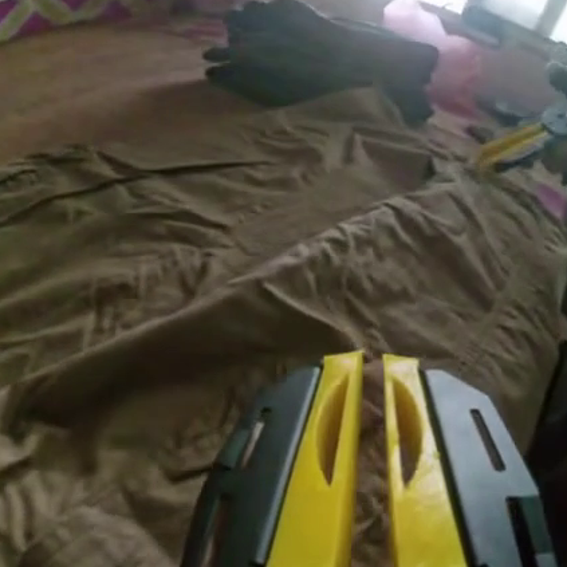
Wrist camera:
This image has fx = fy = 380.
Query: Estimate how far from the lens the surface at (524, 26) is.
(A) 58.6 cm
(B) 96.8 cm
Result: B
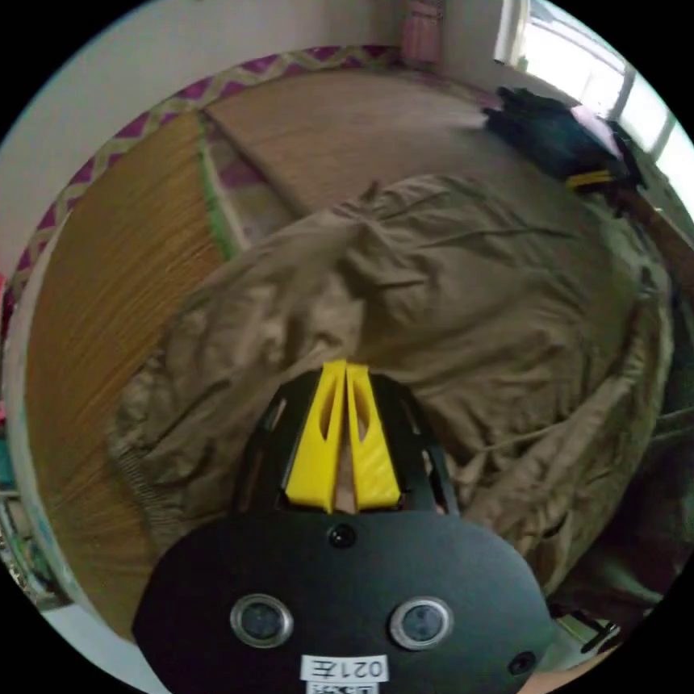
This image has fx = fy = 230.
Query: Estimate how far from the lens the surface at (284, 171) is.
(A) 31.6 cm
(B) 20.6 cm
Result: A
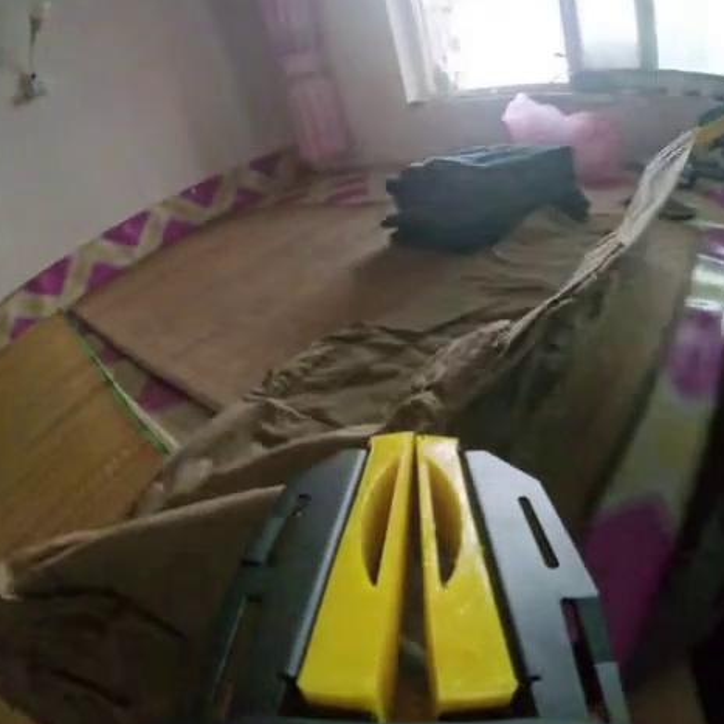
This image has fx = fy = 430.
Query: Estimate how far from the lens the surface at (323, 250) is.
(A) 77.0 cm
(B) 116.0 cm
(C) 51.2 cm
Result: B
